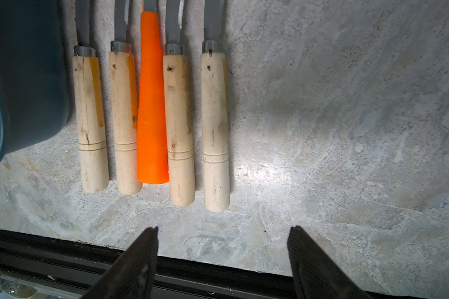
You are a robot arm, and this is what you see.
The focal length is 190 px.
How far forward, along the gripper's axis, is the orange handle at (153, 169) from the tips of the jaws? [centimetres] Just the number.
7.9

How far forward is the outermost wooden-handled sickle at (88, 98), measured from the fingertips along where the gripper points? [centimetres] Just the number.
10.8

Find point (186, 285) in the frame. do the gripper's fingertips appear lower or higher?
higher

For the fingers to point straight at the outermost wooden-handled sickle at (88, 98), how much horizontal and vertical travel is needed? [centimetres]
left by 12.4; up by 3.2

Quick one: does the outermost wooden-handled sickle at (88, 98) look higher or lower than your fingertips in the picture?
higher

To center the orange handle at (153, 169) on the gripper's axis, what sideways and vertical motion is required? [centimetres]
left by 6.2; down by 2.2

